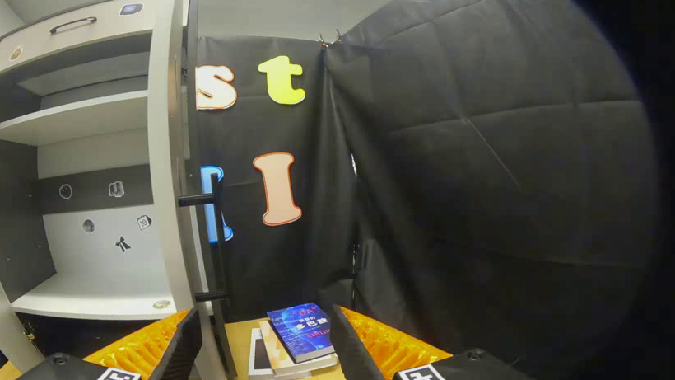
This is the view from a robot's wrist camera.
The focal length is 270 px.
**Question:** Judge whether the spot at pixel (458, 88) lies more than 84 cm away from the camera. Answer yes or no.
**Answer:** no

**Question:** Which of these is closer to the viewer: the shoe cabinet at (81, 146) or the spot at pixel (321, 129)?
**Answer:** the shoe cabinet at (81, 146)

**Question:** What distance is the spot at pixel (262, 350) from the camera at?
**Answer:** 60.9 cm

**Question:** Determine whether the spot at pixel (418, 307) or the spot at pixel (289, 186) is closer to the camera.
**Answer:** the spot at pixel (418, 307)

